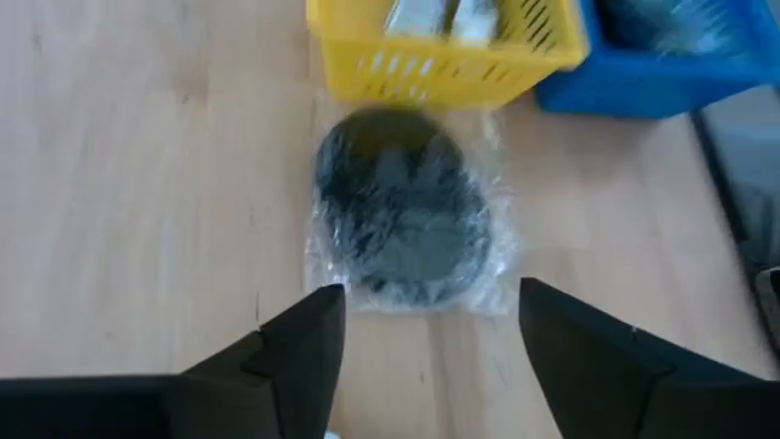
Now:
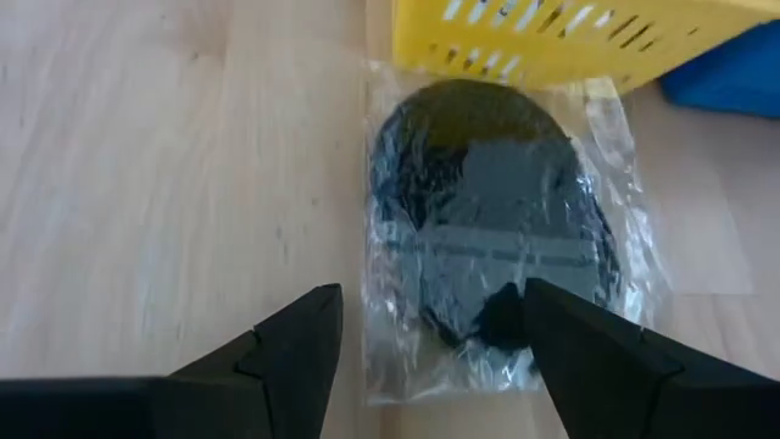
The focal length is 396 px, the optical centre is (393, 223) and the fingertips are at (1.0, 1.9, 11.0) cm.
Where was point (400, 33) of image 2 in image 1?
[330, 76]
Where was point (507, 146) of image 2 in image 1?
[411, 156]
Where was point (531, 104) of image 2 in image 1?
[430, 123]
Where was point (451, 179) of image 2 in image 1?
[369, 180]
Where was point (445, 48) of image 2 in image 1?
[366, 85]
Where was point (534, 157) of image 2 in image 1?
[430, 162]
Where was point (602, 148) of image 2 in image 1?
[480, 151]
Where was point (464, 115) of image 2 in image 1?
[381, 135]
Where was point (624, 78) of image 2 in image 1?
[493, 100]
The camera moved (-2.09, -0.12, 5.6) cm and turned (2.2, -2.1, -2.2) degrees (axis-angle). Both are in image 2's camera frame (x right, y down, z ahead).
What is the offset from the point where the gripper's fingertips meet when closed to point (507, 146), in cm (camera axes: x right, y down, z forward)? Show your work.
Same point in image 1: (411, 156)
Lens distortion: small
Corrected for the turn = (411, 156) rotated by (-2.2, 2.1, 2.2) degrees = (428, 172)
Disparity in x = 428 - 507 = -79 px
Pixels from centre = 428 - 393 = 35 px
Depth = (focal length × move right - pixels from centre × move ahead) / disparity = (396 × (-2.09) - 35 × 5.6) / (-79) = (-827.64 - 196) / (-79) = -1023.64 / (-79) = 13.0 cm
Right of the camera = (x - centre x) × depth / focal length = (507 - 393) × 13.0 / 396 = 3.7 cm
Down from the camera = (y - centre y) × depth / focal length = (146 - 223) × 13.0 / 396 = -2.5 cm
From the fingertips = (right, down, depth) - fingertips = (3.7, -2.5, 13.0) - (1.0, 1.9, 11.0) = (2.7, -4.4, 2.0) cm
Would closing now pinch that exact spot? no
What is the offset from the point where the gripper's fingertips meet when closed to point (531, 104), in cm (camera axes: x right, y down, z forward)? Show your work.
Same point in image 1: (430, 123)
Lens distortion: small
Corrected for the turn = (430, 123) rotated by (-2.2, 2.1, 2.2) degrees = (448, 140)
Disparity in x = 448 - 531 = -83 px
Pixels from centre = 448 - 393 = 55 px
Depth = (focal length × move right - pixels from centre × move ahead) / disparity = (396 × (-2.09) - 55 × 5.6) / (-83) = (-827.64 - 308) / (-83) = -1135.64 / (-83) = 13.7 cm
Right of the camera = (x - centre x) × depth / focal length = (531 - 393) × 13.7 / 396 = 4.8 cm
Down from the camera = (y - centre y) × depth / focal length = (104 - 223) × 13.7 / 396 = -4.1 cm
From the fingertips = (right, down, depth) - fingertips = (4.8, -4.1, 13.7) - (1.0, 1.9, 11.0) = (3.8, -6.0, 2.7) cm
Would closing now pinch that exact spot? no
